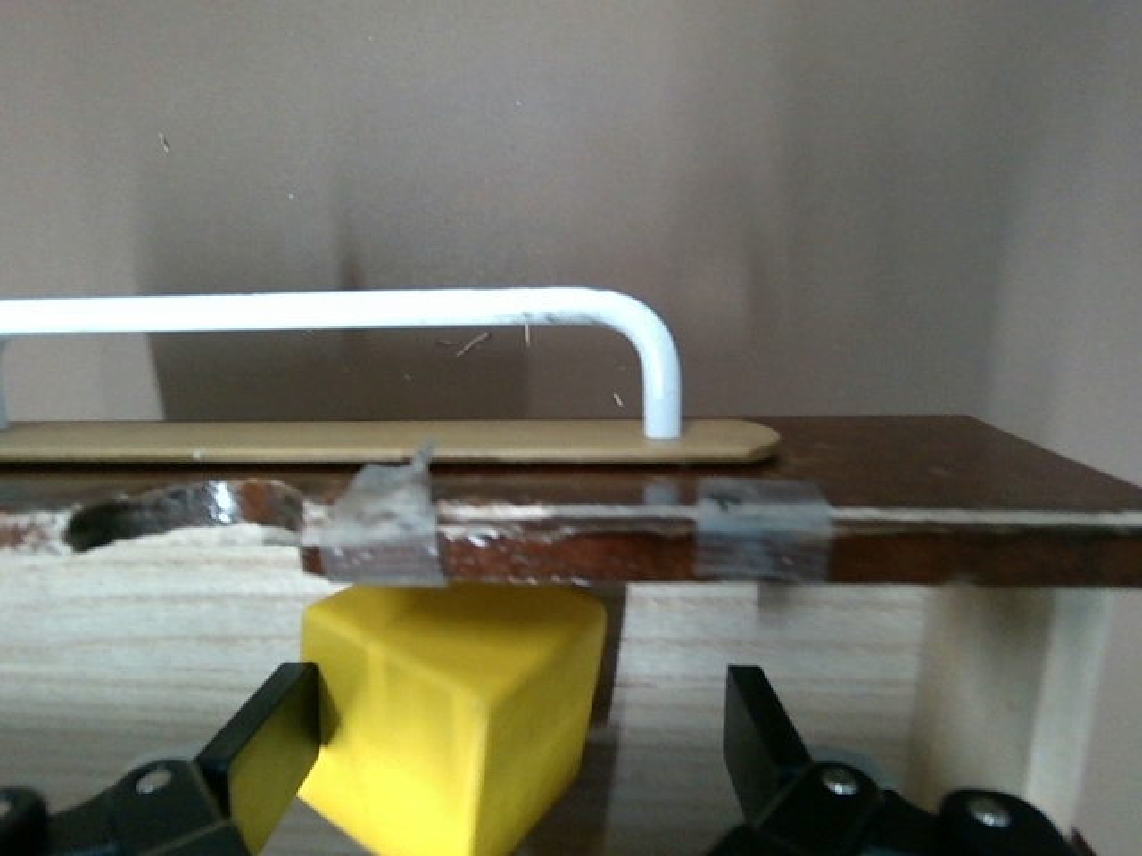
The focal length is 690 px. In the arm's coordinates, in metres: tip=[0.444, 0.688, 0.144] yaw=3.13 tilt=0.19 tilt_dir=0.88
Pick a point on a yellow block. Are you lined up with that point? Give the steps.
Yellow block: at (455, 723)
Going straight down, the gripper lands at: (529, 681)
Gap right in the image ≈ -0.007 m
Gap up in the image ≈ 0.014 m, after correcting for the viewing angle (in raw pixels, the point is below the landing spot)
Image right, in the arm's axes = (cos(yaw), sin(yaw)) = (cos(3.13), sin(3.13)) = (-1.000, 0.012)
Image up, in the arm's axes = (-sin(yaw), cos(yaw)) = (-0.012, -1.000)
Move = gap right × image right + gap up × image up = -0.007 × (-1.000, 0.012) + 0.014 × (-0.012, -1.000) = (0.007, -0.014) m
Target = tip + move = (0.444, 0.688) + (0.007, -0.014) = (0.451, 0.674) m
Distance to move = √(0.007² + (-0.014)²) = 0.016 m
Lined up (within 0.02 m)? 0.016 < 0.02, so yes
